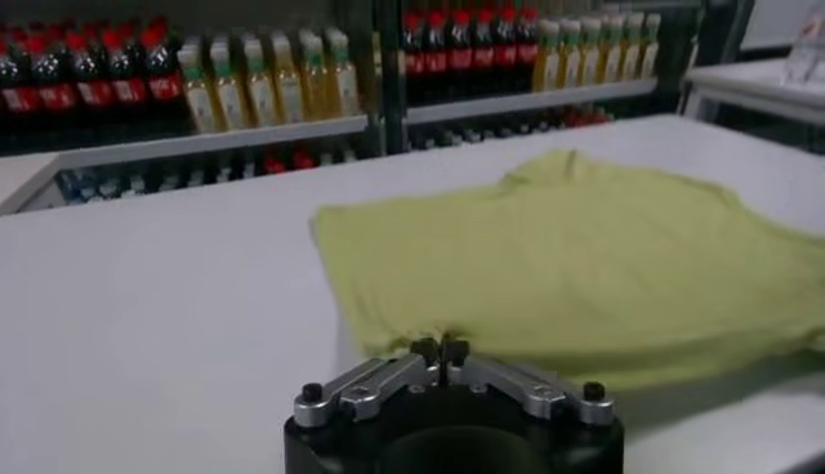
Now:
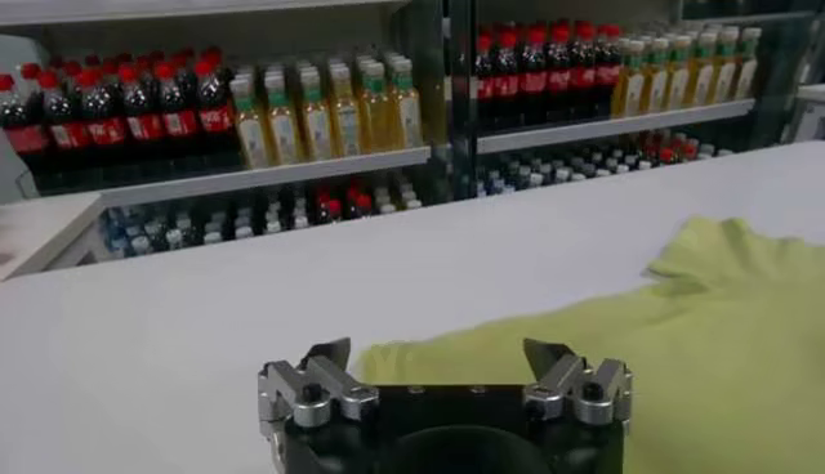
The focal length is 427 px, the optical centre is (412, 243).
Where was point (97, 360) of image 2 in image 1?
[72, 271]
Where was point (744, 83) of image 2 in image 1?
[648, 64]
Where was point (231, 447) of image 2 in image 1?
[174, 316]
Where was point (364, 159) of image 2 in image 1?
[306, 126]
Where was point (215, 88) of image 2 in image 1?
[163, 57]
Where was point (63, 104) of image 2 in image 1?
[13, 69]
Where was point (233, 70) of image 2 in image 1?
[181, 40]
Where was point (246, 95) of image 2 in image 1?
[193, 65]
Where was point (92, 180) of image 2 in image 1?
[46, 143]
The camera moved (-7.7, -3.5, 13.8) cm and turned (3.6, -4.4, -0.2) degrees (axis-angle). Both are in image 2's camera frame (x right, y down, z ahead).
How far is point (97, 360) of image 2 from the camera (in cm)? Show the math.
In image 1: (72, 271)
Lens distortion: small
Without the rotation = (72, 271) rotated by (-3.6, 4.4, 0.2) degrees = (121, 295)
Parallax in y = 295 − 360 = -65 px
Pixels from centre = 295 − 243 = 52 px
Depth = (focal length × move down − pixels from centre × move ahead) / parallax = (427 × (-3.5) − 52 × 13.8) / (-65) = (-1494.5 − 717.6) / (-65) = -2212.1 / (-65) = 34.0 cm
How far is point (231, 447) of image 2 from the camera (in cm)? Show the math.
In image 1: (174, 316)
Lens distortion: small
Without the rotation = (174, 316) rotated by (-3.6, 4.4, 0.2) degrees = (212, 340)
Parallax in y = 340 − 447 = -107 px
Pixels from centre = 340 − 243 = 97 px
Depth = (focal length × move down − pixels from centre × move ahead) / parallax = (427 × (-3.5) − 97 × 13.8) / (-107) = (-1494.5 − 1338.6) / (-107) = -2833.1 / (-107) = 26.5 cm
